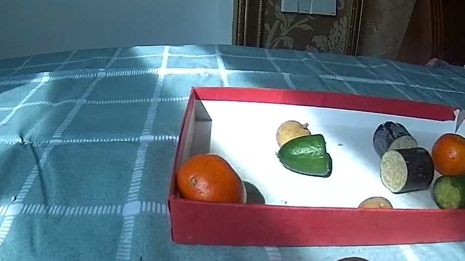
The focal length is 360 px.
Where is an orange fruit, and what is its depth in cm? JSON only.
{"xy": [205, 177], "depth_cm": 20.2}
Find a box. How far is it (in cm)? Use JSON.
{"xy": [229, 122], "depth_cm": 35.4}
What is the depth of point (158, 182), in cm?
26.7
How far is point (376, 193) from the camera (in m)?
0.27
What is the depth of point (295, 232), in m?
0.20
